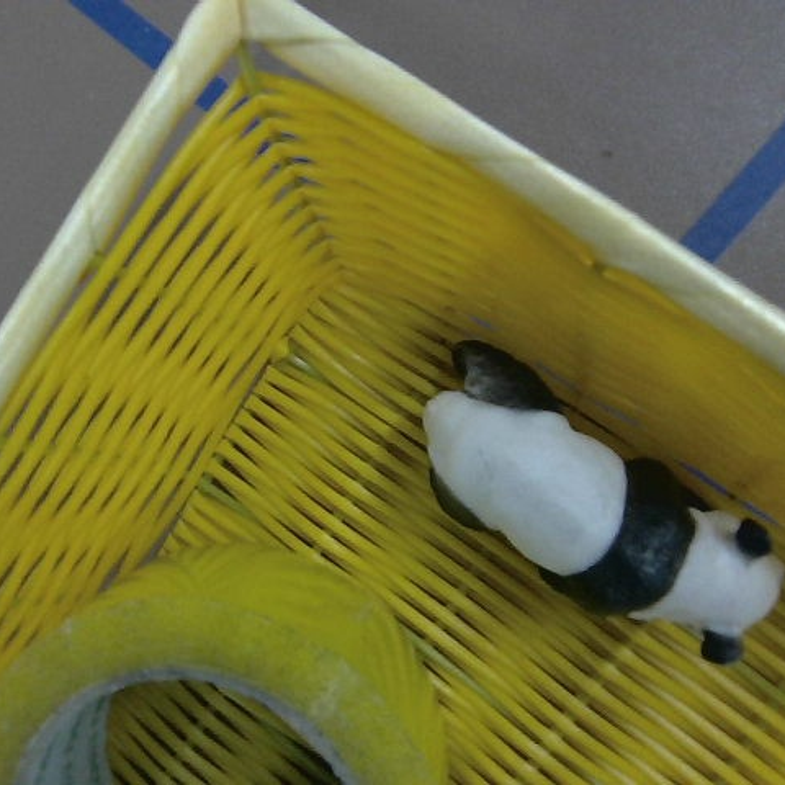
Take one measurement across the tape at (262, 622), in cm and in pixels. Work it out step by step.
Real span ≈ 9.9 cm
Edge pixels: (12, 664), (419, 664)
Apparent span = 419 − 12 = 407 px
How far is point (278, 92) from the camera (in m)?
0.158
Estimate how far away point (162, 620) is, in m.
0.159
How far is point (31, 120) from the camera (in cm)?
22.9
